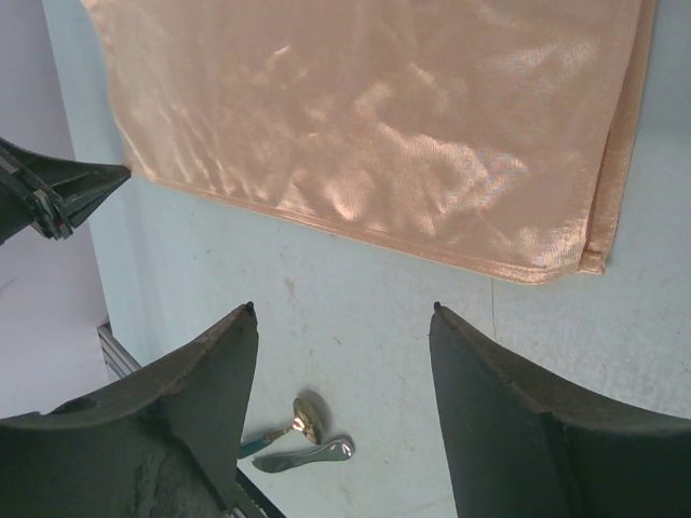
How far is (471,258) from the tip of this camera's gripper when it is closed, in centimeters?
9.8

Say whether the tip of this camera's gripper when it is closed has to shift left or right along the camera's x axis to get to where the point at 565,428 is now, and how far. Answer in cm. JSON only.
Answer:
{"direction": "right", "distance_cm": 2.9}

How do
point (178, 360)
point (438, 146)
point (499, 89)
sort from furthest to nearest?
point (438, 146) → point (499, 89) → point (178, 360)

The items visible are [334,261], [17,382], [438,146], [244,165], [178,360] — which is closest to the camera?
[178,360]

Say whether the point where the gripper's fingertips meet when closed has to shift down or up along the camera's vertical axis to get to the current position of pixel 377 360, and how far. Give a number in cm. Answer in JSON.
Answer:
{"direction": "down", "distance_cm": 4.8}

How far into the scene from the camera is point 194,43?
35.1cm

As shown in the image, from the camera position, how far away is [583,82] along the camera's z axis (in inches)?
6.60

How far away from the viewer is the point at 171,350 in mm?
584

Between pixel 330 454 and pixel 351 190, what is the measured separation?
212mm

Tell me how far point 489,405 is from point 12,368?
0.904 metres

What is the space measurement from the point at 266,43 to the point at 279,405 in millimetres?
291

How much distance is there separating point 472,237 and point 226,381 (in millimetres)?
148

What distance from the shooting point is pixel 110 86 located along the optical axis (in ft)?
1.619

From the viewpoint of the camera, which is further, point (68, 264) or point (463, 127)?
point (68, 264)

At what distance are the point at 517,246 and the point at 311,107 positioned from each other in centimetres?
14.7

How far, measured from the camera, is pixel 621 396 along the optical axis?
189 mm

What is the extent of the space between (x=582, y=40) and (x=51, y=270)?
83.3cm

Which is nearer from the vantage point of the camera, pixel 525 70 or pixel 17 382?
pixel 525 70

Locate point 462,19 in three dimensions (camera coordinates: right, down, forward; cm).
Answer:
(4.9, -10.1, 19.5)

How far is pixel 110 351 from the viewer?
817 mm

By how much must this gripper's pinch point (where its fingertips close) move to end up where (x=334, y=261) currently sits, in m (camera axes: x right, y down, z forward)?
(-0.006, -0.015, 0.151)

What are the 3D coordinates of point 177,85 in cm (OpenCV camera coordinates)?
(-14.0, -14.5, 38.8)

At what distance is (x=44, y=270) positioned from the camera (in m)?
0.757

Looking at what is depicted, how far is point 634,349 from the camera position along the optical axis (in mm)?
181

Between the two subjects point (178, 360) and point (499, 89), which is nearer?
point (178, 360)

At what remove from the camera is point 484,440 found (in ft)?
0.299

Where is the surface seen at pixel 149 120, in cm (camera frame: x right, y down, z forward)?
(-18.8, -13.3, 44.4)
